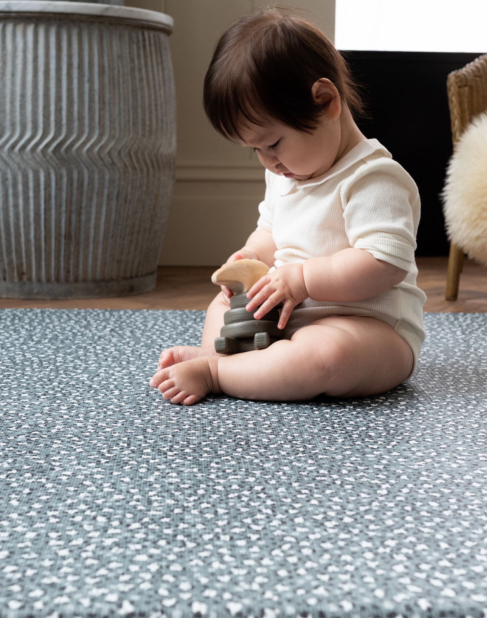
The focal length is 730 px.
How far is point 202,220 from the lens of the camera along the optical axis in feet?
7.19

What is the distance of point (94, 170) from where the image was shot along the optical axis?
1.59 m

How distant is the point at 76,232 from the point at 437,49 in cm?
141

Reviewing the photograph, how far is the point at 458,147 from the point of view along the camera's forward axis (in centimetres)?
159

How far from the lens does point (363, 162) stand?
0.89 meters

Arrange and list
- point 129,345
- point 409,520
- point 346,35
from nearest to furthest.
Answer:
point 409,520, point 129,345, point 346,35

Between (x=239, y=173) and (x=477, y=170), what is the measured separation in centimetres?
87

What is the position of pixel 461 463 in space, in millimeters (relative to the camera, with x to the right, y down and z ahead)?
(205, 145, 689)

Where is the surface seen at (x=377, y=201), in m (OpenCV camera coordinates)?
(0.16, -0.13, 0.87)

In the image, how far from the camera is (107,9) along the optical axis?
1548 millimetres

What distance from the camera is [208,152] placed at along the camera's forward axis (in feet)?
7.11

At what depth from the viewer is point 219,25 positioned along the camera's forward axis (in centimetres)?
210

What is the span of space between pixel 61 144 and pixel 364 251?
36.9 inches

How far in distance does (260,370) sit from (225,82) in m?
0.34

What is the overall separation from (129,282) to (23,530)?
1.20 m

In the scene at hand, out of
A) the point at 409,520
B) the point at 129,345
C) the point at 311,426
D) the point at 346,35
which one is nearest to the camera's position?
the point at 409,520

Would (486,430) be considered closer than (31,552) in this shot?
No

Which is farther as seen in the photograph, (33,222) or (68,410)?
(33,222)

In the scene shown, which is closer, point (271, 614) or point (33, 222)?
point (271, 614)

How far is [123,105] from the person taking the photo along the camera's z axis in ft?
5.27

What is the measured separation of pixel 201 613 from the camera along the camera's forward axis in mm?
449

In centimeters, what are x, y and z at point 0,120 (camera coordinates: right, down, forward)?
(-52, -41, 156)

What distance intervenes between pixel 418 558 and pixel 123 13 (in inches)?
54.7
